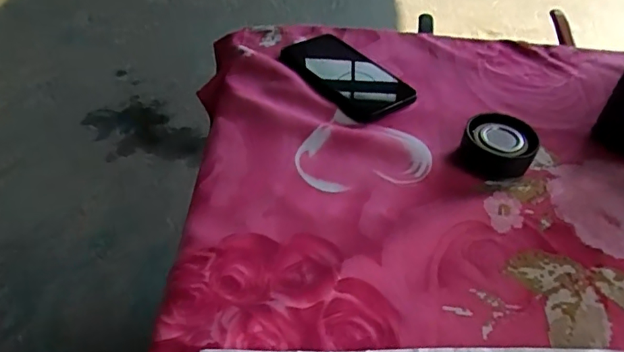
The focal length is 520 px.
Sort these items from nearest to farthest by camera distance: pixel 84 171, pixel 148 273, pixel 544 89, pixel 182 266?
pixel 182 266 < pixel 544 89 < pixel 148 273 < pixel 84 171

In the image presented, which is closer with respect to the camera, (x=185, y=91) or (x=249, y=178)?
(x=249, y=178)

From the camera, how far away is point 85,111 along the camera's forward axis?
54.54 inches

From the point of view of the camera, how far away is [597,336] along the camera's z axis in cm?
38.3

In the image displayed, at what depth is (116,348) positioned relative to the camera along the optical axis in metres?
0.94

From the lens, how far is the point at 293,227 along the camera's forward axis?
1.440 ft

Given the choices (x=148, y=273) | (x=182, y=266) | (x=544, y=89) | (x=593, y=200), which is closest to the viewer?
(x=182, y=266)

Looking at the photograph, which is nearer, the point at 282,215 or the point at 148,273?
the point at 282,215

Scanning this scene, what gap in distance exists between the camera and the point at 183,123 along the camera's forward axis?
1.36 meters

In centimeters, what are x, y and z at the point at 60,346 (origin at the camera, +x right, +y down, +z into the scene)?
(-45.7, 31.0, 95.2)

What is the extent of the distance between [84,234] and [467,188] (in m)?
0.93

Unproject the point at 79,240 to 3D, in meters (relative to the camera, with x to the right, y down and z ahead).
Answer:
(-0.501, 0.140, 1.127)

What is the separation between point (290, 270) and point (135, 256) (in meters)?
0.79

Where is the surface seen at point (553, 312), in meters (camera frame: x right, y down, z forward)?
(0.181, 0.102, 0.392)

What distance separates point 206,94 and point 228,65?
4.2cm

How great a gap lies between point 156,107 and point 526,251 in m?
1.14

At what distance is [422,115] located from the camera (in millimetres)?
553

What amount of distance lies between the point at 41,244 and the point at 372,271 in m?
0.95

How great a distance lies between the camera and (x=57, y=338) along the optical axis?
0.96m

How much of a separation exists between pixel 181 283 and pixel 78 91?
1.16m

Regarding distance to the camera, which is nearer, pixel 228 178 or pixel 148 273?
pixel 228 178

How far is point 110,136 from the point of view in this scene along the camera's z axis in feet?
4.24

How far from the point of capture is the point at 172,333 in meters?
0.37
